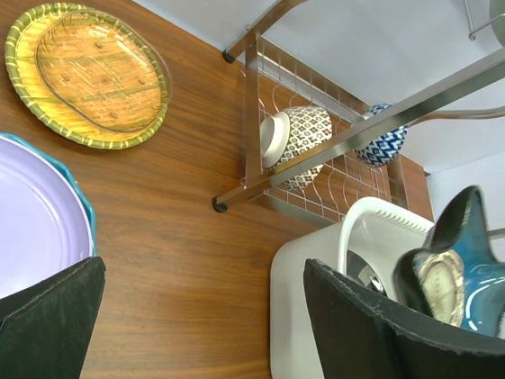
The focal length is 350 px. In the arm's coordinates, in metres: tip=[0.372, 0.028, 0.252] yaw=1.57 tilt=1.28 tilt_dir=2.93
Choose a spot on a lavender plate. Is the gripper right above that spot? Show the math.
Lavender plate: at (10, 226)
Where the gripper would land: (67, 308)
Error right in the image: about -0.062 m
Error up in the image: about 0.064 m
Image right, in the arm's axes = (cos(yaw), sin(yaw)) = (cos(1.57), sin(1.57)) = (0.001, 1.000)
Image up, in the arm's axes = (-sin(yaw), cos(yaw)) = (-1.000, 0.001)
Move = error right * image right + error up * image up = -0.062 * (0.001, 1.000) + 0.064 * (-1.000, 0.001) = (-0.064, -0.062) m
New position = tip + move = (0.372, 0.028) + (-0.064, -0.062) = (0.308, -0.034) m
Distance to move = sqrt((-0.064)^2 + (-0.062)^2) = 0.089 m
Lined up (within 0.02 m)? 0.089 >= 0.02, so no
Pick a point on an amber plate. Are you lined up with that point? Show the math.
Amber plate: at (87, 76)
Where the gripper would land: (67, 308)
Error right in the image: about -0.020 m (measured in the arm's xy plane; from this camera angle, the point appears right of the landing spot)
Error up in the image: about 0.251 m
Image right, in the arm's axes = (cos(yaw), sin(yaw)) = (cos(1.57), sin(1.57)) = (0.001, 1.000)
Image up, in the arm's axes = (-sin(yaw), cos(yaw)) = (-1.000, 0.001)
Move = error right * image right + error up * image up = -0.020 * (0.001, 1.000) + 0.251 * (-1.000, 0.001) = (-0.251, -0.020) m
New position = tip + move = (0.372, 0.028) + (-0.251, -0.020) = (0.121, 0.008) m
Distance to move = sqrt((-0.251)^2 + (-0.020)^2) = 0.252 m
Lined up (within 0.02 m)? 0.252 >= 0.02, so no
